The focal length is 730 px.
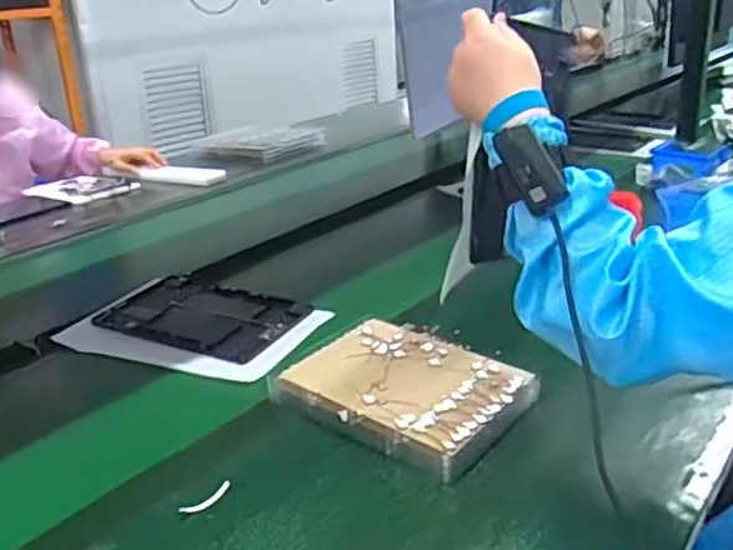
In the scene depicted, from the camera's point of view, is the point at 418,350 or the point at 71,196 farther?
the point at 71,196

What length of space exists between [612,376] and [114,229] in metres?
1.224

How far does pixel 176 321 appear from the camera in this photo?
92.1 cm

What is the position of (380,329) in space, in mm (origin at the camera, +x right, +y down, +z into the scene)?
(15, 60, 807)

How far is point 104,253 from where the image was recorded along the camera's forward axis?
1564 mm

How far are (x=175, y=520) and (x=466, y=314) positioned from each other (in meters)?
0.451

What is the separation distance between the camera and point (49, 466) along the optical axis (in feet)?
2.162

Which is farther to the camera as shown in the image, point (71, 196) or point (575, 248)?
point (71, 196)

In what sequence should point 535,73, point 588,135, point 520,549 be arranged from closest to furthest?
1. point 520,549
2. point 535,73
3. point 588,135

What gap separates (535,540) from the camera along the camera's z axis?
548 mm

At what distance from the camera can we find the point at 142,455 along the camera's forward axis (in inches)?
26.29

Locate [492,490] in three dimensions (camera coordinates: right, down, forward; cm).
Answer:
(10.6, 18.1, 61.3)

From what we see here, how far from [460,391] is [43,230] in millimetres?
1050

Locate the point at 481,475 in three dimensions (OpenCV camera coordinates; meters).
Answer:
(0.098, 0.172, 0.625)

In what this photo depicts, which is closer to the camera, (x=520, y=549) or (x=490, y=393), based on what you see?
(x=520, y=549)

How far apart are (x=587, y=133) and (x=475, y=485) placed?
1702 millimetres

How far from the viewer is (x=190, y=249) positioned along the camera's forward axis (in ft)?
5.332

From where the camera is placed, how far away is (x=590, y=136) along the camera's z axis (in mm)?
2064

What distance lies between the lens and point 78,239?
1504 millimetres

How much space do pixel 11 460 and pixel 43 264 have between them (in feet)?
2.947

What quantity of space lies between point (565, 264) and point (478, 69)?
207 mm

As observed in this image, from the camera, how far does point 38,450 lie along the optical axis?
686mm

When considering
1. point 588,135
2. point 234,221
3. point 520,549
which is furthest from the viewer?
point 588,135
